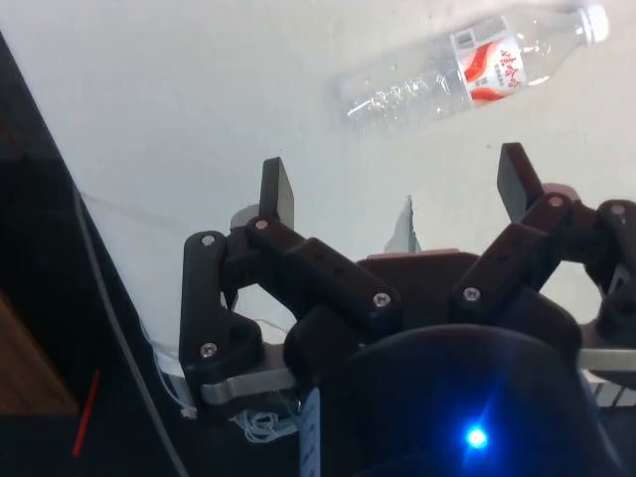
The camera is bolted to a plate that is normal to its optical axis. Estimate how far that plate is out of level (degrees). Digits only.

45

